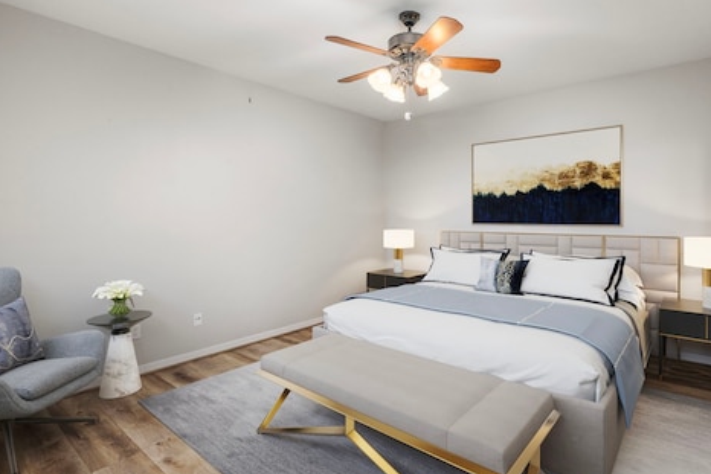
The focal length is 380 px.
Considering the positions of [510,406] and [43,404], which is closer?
[510,406]

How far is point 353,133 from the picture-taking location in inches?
206

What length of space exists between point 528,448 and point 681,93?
11.6ft

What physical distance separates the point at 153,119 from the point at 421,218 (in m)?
3.27

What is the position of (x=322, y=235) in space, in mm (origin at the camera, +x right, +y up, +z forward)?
(-368, 37, 4964)

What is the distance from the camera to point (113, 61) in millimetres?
3351

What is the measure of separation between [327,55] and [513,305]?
104 inches

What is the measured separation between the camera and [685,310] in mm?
2824

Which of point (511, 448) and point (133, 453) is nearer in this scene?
point (511, 448)

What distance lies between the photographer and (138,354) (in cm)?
367

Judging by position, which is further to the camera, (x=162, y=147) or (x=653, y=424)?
(x=162, y=147)

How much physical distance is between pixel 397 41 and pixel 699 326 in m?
3.19

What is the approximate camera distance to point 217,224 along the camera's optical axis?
4058mm

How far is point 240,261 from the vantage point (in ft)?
13.9

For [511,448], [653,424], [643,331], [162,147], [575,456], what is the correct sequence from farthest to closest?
[162,147] → [643,331] → [653,424] → [575,456] → [511,448]

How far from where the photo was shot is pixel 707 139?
9.80ft

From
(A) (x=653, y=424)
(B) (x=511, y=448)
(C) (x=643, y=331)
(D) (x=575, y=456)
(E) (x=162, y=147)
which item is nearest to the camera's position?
(B) (x=511, y=448)

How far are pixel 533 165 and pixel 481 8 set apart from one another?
2180 mm

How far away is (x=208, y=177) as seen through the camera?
395 centimetres

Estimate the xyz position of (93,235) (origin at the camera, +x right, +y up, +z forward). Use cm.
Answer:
(-203, 3, 336)

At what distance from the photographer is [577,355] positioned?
195cm

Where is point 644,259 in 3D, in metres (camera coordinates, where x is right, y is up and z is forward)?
(2.78, -0.22, 3.33)

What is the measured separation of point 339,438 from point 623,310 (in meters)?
2.29
